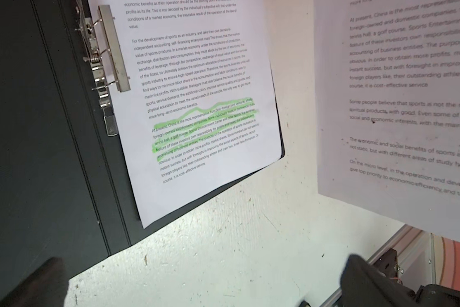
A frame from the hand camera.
the files @ (187, 46) gripper-relative location - 0.9 centimeters left, 1.8 centimeters up and 24.0 centimeters forward.
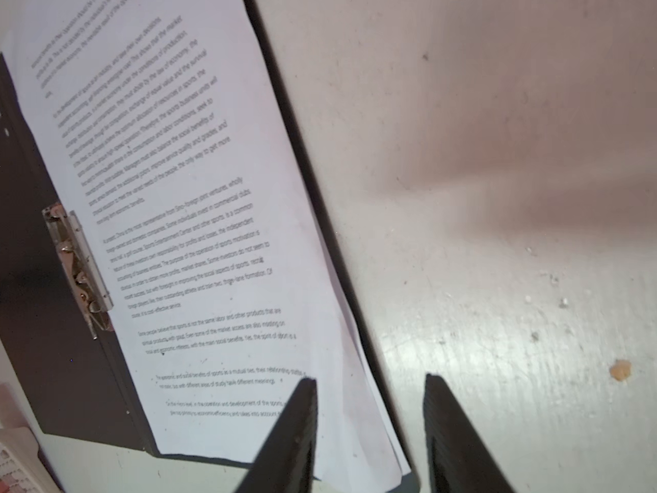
the files @ (169, 160) gripper-relative location - 11.0 centimeters left, 2.0 centimeters up and 12.2 centimeters forward.
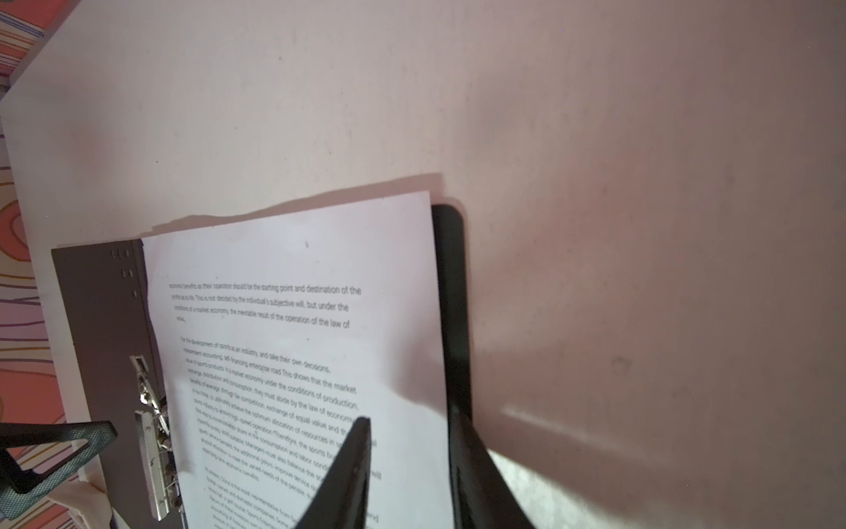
the metal clip @ (153, 439) gripper-relative location - 19.3 centimeters left, 12.6 centimeters down and 8.5 centimeters forward.
